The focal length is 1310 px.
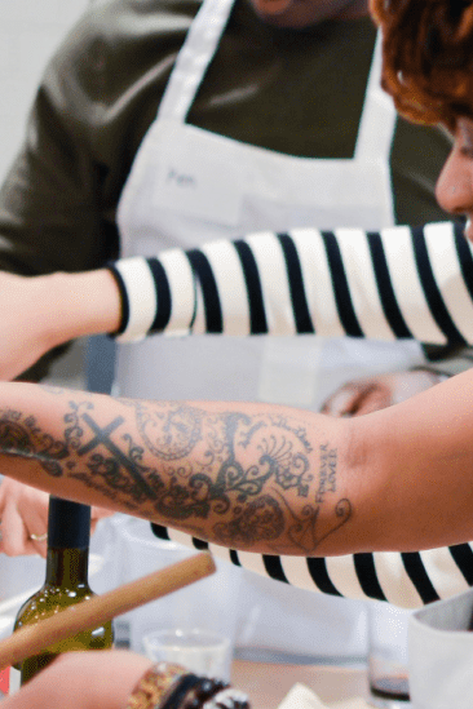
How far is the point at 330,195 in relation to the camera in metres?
2.16

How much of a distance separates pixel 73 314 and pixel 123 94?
2.67 ft

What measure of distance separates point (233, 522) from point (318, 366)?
1004 mm

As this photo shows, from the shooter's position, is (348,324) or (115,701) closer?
(115,701)

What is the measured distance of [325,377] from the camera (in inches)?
84.1

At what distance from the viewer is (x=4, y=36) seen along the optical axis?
3.27 metres

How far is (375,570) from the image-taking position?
50.9 inches

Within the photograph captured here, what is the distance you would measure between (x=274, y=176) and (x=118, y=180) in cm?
27

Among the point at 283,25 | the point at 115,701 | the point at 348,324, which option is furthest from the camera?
the point at 283,25

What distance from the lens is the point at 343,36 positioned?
2146 mm

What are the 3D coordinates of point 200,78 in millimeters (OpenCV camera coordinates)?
(-60, -467, 2187)

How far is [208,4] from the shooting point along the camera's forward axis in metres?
2.17

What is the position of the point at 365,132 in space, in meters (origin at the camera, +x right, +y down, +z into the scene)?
(0.21, -0.37, 2.14)

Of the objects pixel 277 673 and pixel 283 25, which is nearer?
pixel 277 673

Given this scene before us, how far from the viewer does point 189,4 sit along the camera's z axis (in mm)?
2202

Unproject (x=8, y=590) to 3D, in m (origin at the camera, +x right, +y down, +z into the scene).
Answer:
(-0.25, 0.26, 1.46)

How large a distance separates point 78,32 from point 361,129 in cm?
51

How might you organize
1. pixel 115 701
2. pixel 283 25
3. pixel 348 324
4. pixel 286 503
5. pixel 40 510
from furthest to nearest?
1. pixel 283 25
2. pixel 348 324
3. pixel 40 510
4. pixel 286 503
5. pixel 115 701

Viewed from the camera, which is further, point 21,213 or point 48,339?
point 21,213

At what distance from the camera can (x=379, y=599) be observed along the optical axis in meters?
1.34

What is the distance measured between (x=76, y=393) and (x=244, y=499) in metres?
0.18

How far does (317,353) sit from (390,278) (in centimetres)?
53

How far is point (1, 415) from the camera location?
3.72ft
